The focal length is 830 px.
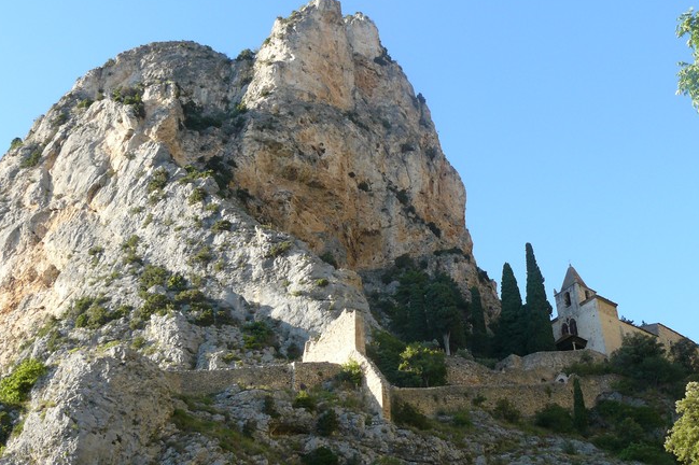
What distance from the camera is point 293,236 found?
60398mm

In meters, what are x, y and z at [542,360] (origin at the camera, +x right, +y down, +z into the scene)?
(12.35, 8.17, 52.78)

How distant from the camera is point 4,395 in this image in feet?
99.1

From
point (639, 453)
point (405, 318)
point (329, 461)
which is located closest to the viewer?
point (329, 461)

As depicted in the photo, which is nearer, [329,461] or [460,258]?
[329,461]

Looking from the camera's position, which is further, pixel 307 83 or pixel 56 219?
pixel 307 83

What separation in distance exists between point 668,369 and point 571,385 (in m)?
7.45

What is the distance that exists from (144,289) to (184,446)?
27709 millimetres

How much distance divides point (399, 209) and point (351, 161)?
623 centimetres

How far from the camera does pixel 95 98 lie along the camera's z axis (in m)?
79.8

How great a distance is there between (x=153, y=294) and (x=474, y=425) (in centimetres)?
2383

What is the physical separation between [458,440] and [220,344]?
16058 millimetres

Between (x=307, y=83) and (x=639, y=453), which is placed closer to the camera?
(x=639, y=453)

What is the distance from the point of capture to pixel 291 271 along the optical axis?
2018 inches

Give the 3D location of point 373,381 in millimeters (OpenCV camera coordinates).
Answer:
(947, 5956, 33130)

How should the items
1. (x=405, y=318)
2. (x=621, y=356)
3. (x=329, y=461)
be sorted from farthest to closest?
(x=405, y=318)
(x=621, y=356)
(x=329, y=461)

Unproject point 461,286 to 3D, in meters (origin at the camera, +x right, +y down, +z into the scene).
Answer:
(9.70, 4.71, 71.77)

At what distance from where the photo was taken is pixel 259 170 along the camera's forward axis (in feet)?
221

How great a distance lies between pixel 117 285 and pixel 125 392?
28331 millimetres

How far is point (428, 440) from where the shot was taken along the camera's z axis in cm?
3119

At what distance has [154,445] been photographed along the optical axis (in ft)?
87.3

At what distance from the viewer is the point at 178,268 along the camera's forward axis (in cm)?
5477

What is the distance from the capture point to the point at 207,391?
33937 mm
